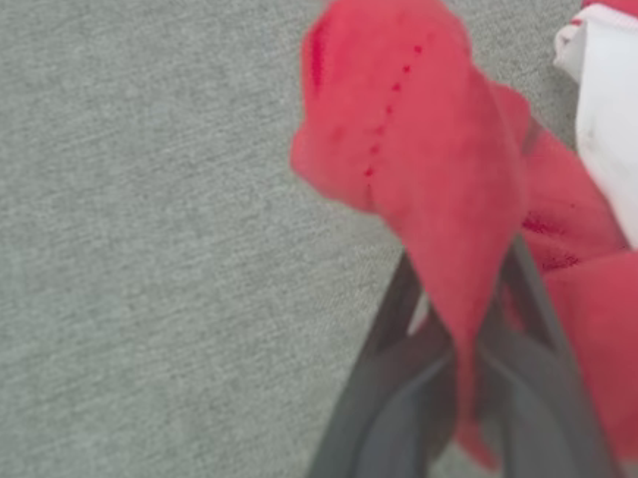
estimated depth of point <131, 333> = 18.6 cm
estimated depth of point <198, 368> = 17.9 cm
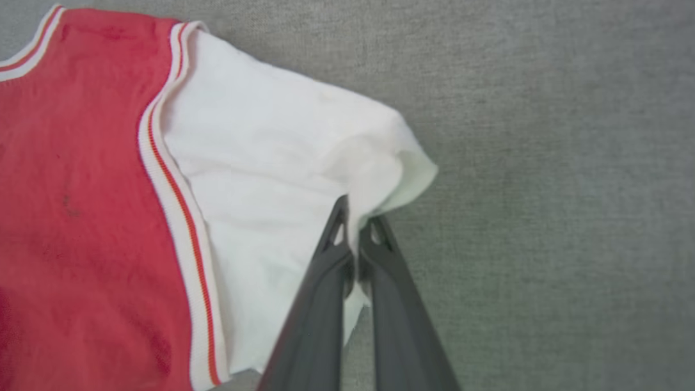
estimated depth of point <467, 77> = 12.2 cm
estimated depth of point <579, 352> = 11.4 cm
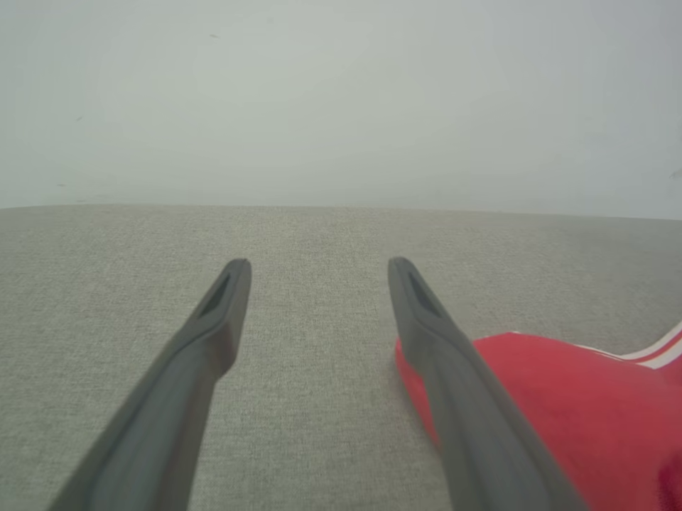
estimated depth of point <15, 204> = 55.5 cm
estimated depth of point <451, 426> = 6.5 cm
